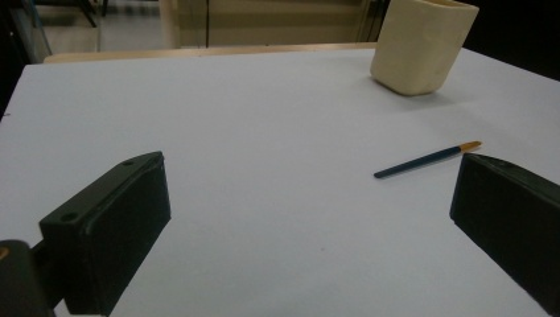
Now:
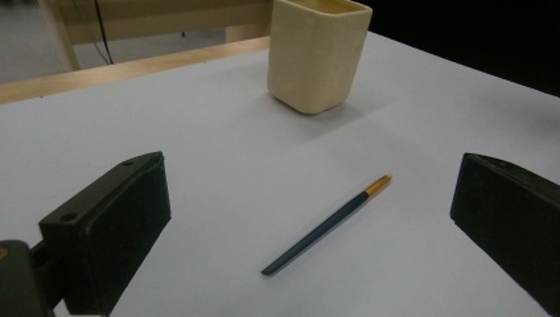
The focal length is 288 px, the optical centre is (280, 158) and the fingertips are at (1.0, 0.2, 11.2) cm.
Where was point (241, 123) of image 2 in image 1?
[347, 93]
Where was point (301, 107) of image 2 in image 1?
[400, 87]
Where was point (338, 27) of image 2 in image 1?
[449, 16]
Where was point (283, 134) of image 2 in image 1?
[383, 104]
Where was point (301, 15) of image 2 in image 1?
[416, 5]
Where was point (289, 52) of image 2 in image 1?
[399, 38]
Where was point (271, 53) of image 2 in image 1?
[380, 41]
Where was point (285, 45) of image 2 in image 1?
[396, 33]
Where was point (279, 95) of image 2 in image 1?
[380, 78]
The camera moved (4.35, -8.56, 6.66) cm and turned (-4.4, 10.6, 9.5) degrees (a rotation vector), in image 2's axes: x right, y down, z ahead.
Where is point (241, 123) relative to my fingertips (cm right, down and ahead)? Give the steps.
Same point in image 1: (347, 93)
Lens distortion: small
Corrected for the turn = (347, 93) rotated by (4.4, -10.6, -9.5) degrees = (280, 65)
Disparity in y = 65 - 123 = -58 px
Pixels from centre = 65 - 158 = -93 px
Depth = (focal length * move down - pixels from centre * move ahead) / disparity = (288 * (-8.56) - (-93) * 6.66) / (-58) = (-2465.28 - (-619.38)) / (-58) = -1845.9 / (-58) = 31.8 cm
Right of the camera = (x - centre x) * depth / focal length = (241 - 280) * 31.8 / 288 = -4.3 cm
Down from the camera = (y - centre y) * depth / focal length = (123 - 158) * 31.8 / 288 = -3.9 cm
From the fingertips = (right, down, depth) - fingertips = (-4.3, -3.9, 31.8) - (1.0, 0.2, 11.2) = (-5.3, -4.1, 20.6) cm
Between the fingers? no
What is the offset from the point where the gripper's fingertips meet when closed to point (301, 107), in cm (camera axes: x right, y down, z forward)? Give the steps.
Same point in image 1: (400, 87)
Lens distortion: small
Corrected for the turn = (400, 87) rotated by (4.4, -10.6, -9.5) degrees = (329, 53)
Disparity in y = 53 - 107 = -54 px
Pixels from centre = 53 - 158 = -105 px
Depth = (focal length * move down - pixels from centre * move ahead) / disparity = (288 * (-8.56) - (-105) * 6.66) / (-54) = (-2465.28 - (-699.3)) / (-54) = -1765.98 / (-54) = 32.7 cm
Right of the camera = (x - centre x) * depth / focal length = (301 - 280) * 32.7 / 288 = 2.4 cm
Down from the camera = (y - centre y) * depth / focal length = (107 - 158) * 32.7 / 288 = -5.8 cm
From the fingertips = (right, down, depth) - fingertips = (2.4, -5.8, 32.7) - (1.0, 0.2, 11.2) = (1.4, -6.0, 21.5) cm
Between the fingers? no
